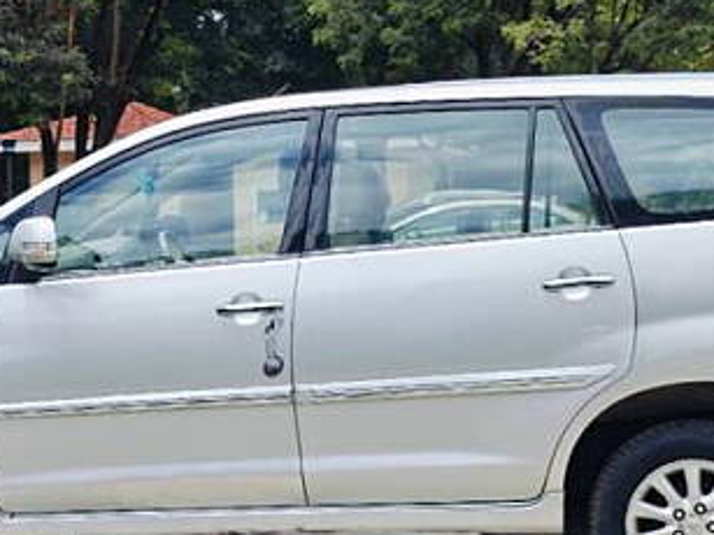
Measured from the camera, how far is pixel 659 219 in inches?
264

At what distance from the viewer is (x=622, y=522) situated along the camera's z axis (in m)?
6.66

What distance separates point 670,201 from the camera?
674 cm

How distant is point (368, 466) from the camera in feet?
22.1

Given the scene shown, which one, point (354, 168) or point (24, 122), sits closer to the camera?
point (354, 168)

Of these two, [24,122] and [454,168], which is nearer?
[454,168]

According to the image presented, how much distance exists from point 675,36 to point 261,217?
91.0 feet

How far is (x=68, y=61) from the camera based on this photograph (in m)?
31.7

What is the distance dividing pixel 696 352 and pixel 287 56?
38931 mm

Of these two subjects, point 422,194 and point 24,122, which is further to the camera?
point 24,122

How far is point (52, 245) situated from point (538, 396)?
6.09ft

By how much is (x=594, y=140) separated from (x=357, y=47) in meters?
28.4

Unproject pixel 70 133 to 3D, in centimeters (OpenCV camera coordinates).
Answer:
(-632, -295, 4073)

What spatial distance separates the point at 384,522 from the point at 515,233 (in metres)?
1.16

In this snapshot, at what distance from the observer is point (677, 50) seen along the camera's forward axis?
3410cm

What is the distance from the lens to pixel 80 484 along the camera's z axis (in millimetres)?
6840

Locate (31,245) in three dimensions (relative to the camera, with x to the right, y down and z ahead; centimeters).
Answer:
(-119, -8, 671)

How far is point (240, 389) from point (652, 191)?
1.67 meters

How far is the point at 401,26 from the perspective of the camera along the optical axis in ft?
113

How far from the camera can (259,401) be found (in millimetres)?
6714

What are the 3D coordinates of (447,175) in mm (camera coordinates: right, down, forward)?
(334, -338, 6825)
